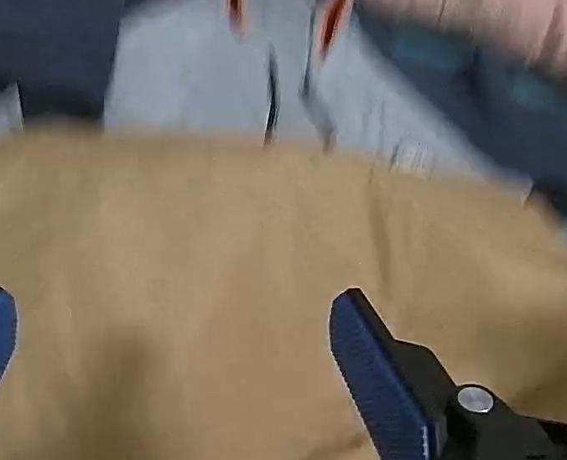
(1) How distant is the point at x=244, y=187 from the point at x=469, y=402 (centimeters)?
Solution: approx. 23.2 centimetres
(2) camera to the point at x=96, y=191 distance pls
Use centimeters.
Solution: approx. 24.8 centimetres
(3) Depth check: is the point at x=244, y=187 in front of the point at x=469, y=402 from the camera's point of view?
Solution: no
